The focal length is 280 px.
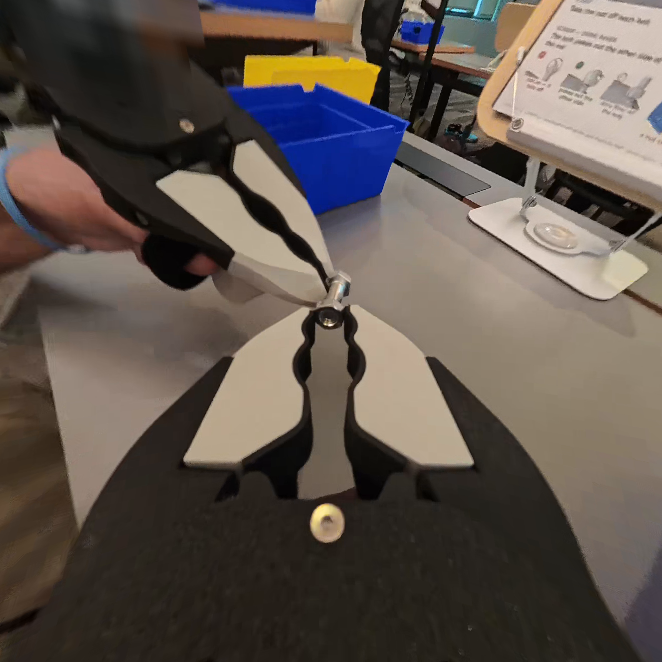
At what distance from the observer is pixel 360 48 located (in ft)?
3.710

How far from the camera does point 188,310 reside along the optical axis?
269 mm

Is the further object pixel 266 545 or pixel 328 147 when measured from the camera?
pixel 328 147

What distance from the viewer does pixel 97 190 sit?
0.141 metres

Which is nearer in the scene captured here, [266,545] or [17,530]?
[266,545]

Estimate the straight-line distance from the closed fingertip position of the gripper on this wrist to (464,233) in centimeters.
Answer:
36.5

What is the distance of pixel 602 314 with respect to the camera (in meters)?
0.332

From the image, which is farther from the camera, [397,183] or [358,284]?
[397,183]

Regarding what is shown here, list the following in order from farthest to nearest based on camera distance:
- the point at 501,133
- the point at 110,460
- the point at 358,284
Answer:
the point at 501,133 > the point at 358,284 > the point at 110,460

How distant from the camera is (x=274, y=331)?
0.107m

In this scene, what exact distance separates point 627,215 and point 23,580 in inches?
82.66

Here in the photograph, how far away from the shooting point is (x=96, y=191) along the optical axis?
14.1cm

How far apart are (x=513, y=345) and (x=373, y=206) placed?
0.944ft

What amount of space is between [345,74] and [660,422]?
752 millimetres

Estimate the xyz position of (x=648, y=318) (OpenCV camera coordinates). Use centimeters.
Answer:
(38.6, -1.5, 33.7)

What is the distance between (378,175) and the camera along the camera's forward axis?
42.6 centimetres

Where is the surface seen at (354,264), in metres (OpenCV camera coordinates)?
(0.029, -0.081, 0.341)

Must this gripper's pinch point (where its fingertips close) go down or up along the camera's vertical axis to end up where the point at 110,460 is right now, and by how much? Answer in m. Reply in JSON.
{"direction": "down", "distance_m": 0.095}

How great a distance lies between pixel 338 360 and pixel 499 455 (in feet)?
0.628

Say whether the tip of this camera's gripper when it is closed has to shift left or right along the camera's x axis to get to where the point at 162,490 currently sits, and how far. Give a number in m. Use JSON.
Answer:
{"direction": "left", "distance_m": 0.034}

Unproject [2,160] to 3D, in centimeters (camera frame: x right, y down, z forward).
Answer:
(-17.9, -9.3, 15.1)

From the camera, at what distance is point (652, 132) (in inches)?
10.43

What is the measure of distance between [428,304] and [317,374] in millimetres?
155

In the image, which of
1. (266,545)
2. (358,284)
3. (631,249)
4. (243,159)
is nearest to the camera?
(266,545)

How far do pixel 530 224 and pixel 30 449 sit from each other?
2.146 feet

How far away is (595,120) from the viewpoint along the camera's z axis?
0.287 meters

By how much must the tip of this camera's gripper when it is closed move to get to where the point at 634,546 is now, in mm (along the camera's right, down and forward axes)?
(205, 154, 43)
